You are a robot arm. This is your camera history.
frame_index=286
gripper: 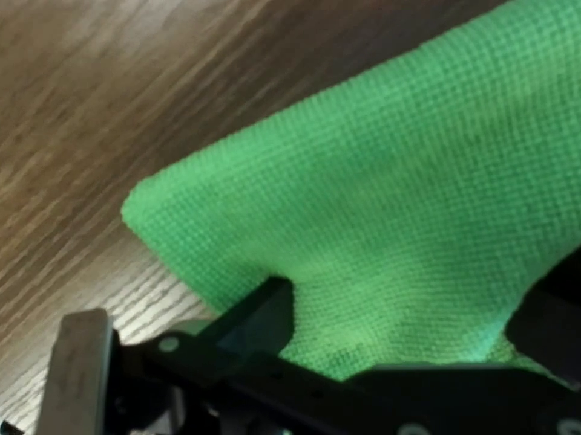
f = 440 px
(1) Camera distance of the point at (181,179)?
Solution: 12.7 centimeters
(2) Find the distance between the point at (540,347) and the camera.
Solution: 12.1 centimeters
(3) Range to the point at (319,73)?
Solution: 11.8 centimeters
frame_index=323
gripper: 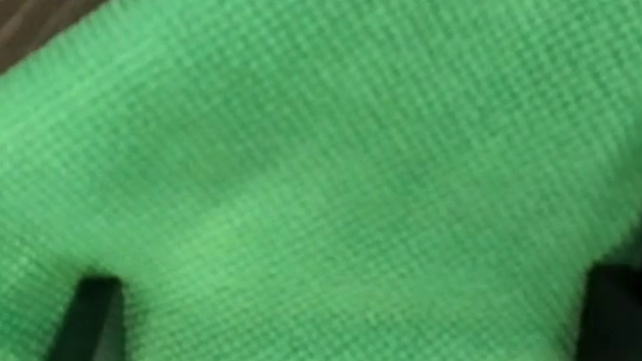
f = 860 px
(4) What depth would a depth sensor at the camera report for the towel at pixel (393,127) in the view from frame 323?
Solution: 14.2 centimeters
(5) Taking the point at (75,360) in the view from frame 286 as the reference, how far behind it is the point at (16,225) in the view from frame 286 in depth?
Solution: 5.0 centimeters
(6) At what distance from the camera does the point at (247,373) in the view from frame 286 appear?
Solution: 9.3 centimeters
